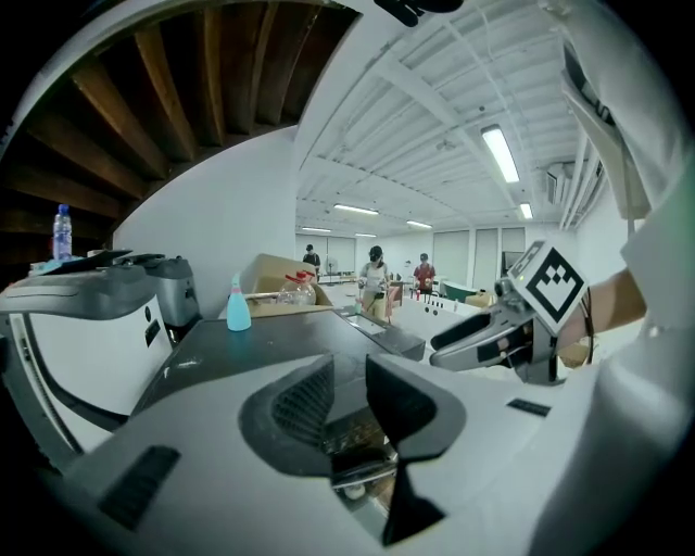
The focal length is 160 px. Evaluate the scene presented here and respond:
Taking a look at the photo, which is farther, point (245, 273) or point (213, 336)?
point (245, 273)

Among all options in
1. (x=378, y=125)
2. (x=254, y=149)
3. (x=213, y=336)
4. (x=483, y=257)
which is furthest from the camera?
(x=483, y=257)

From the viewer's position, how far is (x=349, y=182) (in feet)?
9.838

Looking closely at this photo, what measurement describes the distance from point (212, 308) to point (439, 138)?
3023 mm

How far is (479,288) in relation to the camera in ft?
14.088

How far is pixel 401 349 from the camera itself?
0.929 metres

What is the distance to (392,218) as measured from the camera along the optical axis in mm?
4962

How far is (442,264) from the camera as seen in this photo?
489.4 centimetres

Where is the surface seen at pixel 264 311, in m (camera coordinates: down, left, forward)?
(0.176, 0.415, 0.743)

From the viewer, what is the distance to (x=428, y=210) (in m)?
4.081

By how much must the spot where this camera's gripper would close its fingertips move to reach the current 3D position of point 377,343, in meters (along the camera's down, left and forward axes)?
(0.151, -0.077, 0.355)

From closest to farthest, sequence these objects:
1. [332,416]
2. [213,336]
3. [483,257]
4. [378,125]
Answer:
[332,416] → [213,336] → [378,125] → [483,257]

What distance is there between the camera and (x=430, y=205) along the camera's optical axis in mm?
3688

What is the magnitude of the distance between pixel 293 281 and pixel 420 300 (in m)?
2.933

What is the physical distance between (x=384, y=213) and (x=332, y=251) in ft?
7.429

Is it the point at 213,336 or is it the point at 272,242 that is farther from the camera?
the point at 272,242

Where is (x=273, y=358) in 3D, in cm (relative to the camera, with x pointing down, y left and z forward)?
(20.9, 18.9, 36.2)

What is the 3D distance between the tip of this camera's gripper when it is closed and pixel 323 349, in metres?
0.361

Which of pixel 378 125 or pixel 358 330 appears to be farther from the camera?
pixel 378 125

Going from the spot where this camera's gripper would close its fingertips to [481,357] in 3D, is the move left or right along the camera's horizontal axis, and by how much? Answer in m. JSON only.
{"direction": "right", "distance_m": 0.127}

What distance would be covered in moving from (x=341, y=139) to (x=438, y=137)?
46.92 inches

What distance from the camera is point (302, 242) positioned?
233.77 inches

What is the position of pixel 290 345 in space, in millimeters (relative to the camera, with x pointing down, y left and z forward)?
(202, 167, 433)

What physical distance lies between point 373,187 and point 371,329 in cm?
294.9

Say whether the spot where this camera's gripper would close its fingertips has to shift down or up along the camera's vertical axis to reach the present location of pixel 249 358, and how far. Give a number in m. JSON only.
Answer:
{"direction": "down", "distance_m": 0.155}

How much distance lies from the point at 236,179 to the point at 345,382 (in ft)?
5.587

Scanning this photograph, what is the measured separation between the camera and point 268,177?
133.6cm
